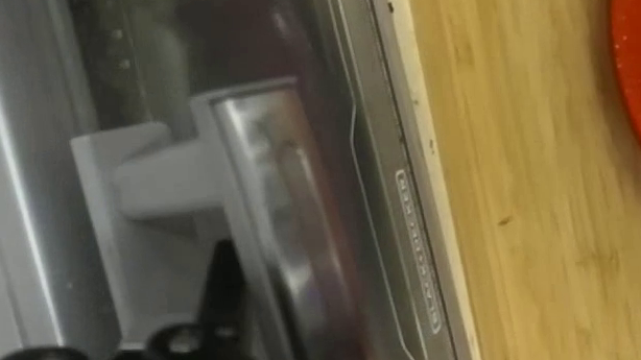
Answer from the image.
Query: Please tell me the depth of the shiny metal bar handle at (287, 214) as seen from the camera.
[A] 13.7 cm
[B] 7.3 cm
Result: [A]
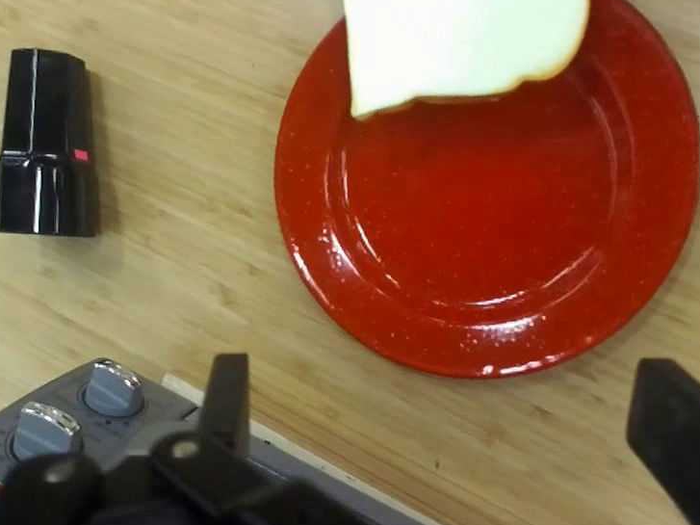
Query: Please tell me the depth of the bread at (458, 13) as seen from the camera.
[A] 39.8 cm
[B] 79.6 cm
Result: [A]
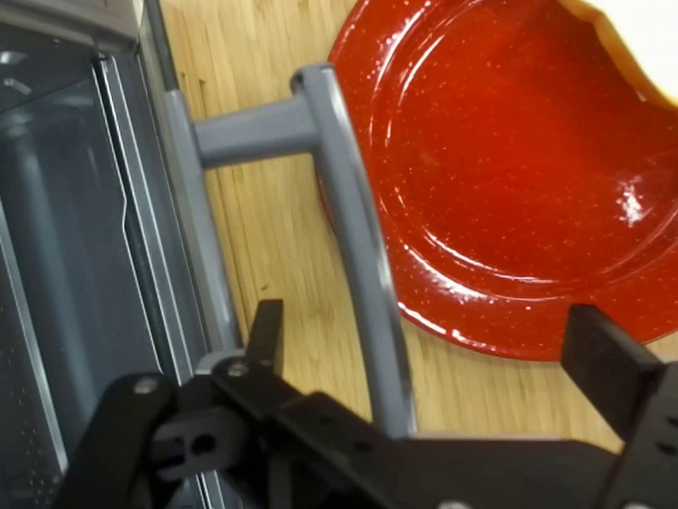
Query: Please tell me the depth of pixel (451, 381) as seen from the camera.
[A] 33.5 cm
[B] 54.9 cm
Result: [A]
